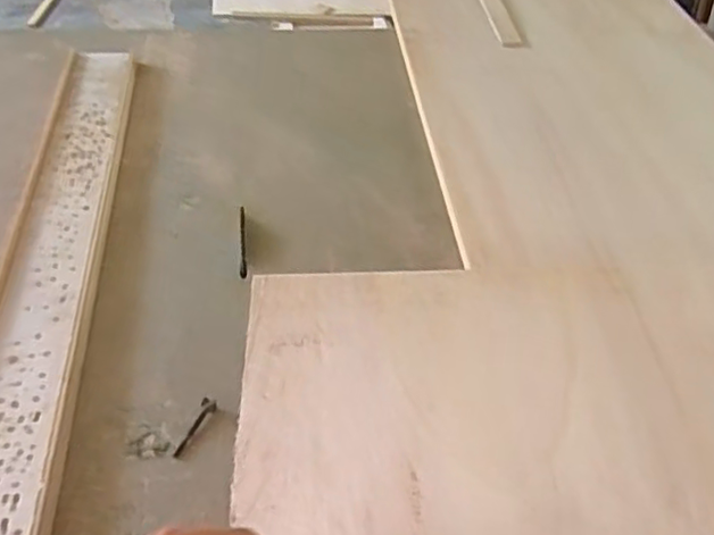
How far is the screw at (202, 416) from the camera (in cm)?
77.2
